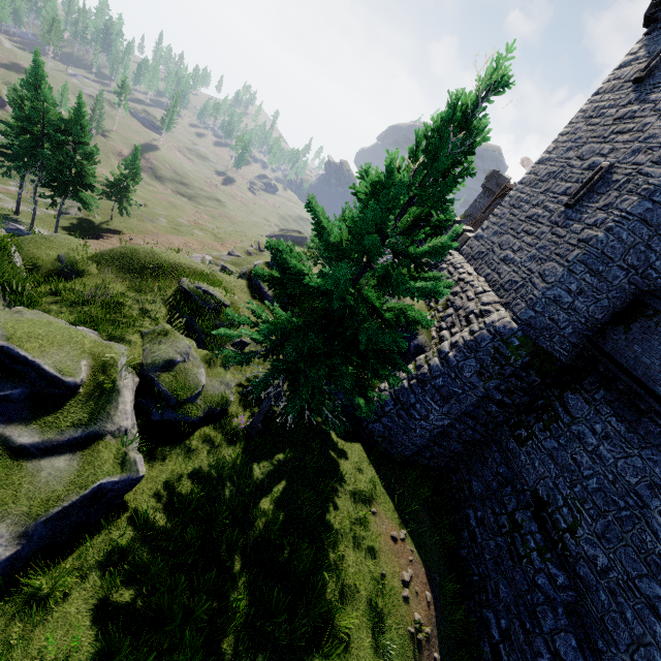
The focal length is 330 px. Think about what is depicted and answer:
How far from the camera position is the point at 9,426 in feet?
24.5

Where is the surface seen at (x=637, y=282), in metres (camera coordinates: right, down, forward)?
(11.65, -1.82, 12.53)

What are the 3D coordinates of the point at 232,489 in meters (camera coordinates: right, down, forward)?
(-3.03, 4.92, 10.27)

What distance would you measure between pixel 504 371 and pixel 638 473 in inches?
199

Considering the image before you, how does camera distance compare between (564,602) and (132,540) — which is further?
(564,602)

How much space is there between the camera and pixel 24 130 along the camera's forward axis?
2702 cm

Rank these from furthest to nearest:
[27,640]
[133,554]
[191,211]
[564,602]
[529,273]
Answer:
[191,211] → [529,273] → [564,602] → [133,554] → [27,640]

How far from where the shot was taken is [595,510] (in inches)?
446

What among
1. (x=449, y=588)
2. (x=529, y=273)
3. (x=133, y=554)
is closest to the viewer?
(x=133, y=554)

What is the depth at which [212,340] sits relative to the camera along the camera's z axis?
47.6ft

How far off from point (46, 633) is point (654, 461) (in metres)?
16.2

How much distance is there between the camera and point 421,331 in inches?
653

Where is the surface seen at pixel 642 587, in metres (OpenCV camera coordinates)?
(9.02, 7.41, 9.55)

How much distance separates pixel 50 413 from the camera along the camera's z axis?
7.88 metres

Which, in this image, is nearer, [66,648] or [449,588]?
[66,648]

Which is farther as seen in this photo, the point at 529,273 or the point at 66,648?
the point at 529,273

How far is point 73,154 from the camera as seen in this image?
28641 mm

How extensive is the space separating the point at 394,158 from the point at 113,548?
1120 centimetres

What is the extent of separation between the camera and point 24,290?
11.6 m

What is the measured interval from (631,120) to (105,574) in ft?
77.1

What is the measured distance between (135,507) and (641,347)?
17.2m

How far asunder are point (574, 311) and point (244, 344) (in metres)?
14.5

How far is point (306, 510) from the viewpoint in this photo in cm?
1072
